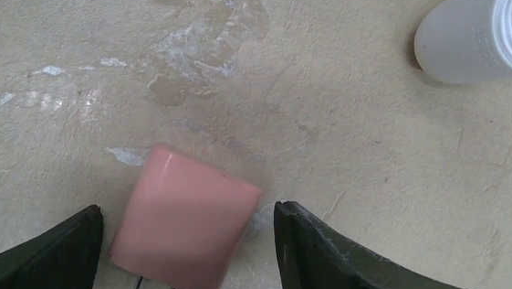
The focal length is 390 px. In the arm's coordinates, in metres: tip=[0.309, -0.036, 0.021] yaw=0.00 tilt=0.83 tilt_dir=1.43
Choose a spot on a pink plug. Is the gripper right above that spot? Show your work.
Pink plug: at (187, 234)
Going straight down, the gripper lands at: (194, 207)
Offset right in the picture: about -0.004 m
Offset up in the picture: about -0.005 m
Picture right, in the arm's axes = (cos(yaw), sin(yaw)) = (cos(0.00), sin(0.00)) = (1.000, 0.000)
Picture up, in the arm's axes = (-sin(yaw), cos(yaw)) = (0.000, 1.000)
Move = offset right * picture right + offset up * picture up = -0.004 * (1.000, 0.000) + (-0.005) * (0.000, 1.000) = (-0.004, -0.005) m
Goal = tip + move = (0.309, -0.036) + (-0.004, -0.005) = (0.305, -0.041) m
Length of the move = sqrt((-0.004)^2 + (-0.005)^2) = 0.006 m
Lined up (within 0.02 m)? 0.006 < 0.02, so yes
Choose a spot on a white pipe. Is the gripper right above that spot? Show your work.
White pipe: at (506, 22)
Going straight down, the gripper lands at: (194, 207)
Offset right in the picture: about 0.091 m
Offset up in the picture: about 0.063 m
Picture right, in the arm's axes = (cos(yaw), sin(yaw)) = (cos(0.00), sin(0.00)) = (1.000, 0.000)
Picture up, in the arm's axes = (-sin(yaw), cos(yaw)) = (0.000, 1.000)
Move = offset right * picture right + offset up * picture up = 0.091 * (1.000, 0.000) + 0.063 * (0.000, 1.000) = (0.091, 0.063) m
Goal = tip + move = (0.309, -0.036) + (0.091, 0.063) = (0.400, 0.027) m
Length of the move = sqrt(0.091^2 + 0.063^2) = 0.111 m
Lined up (within 0.02 m)? 0.111 >= 0.02, so no
